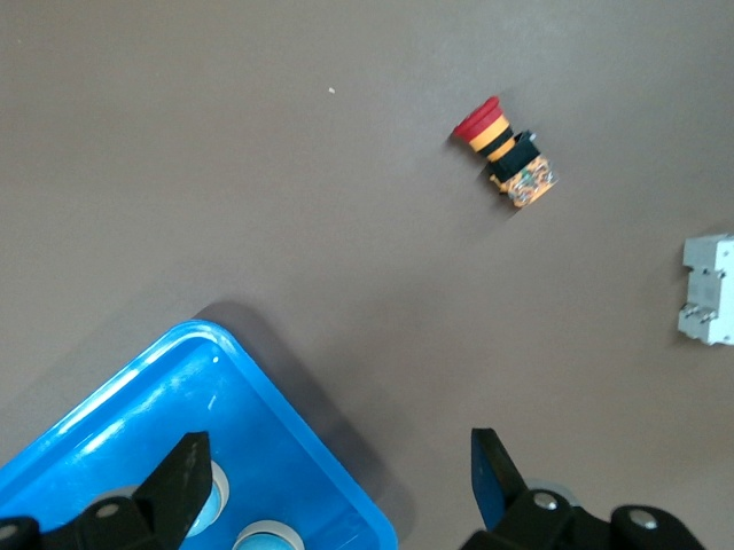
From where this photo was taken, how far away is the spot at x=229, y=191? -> Approximately 35.4 cm.
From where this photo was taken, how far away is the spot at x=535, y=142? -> Approximately 33.7 cm.
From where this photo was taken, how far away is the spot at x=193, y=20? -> Approximately 33.6 cm.
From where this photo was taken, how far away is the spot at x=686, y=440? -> Approximately 36.5 cm.
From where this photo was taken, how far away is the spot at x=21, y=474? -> Approximately 36.4 cm.
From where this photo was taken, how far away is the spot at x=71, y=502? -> Approximately 39.6 cm.
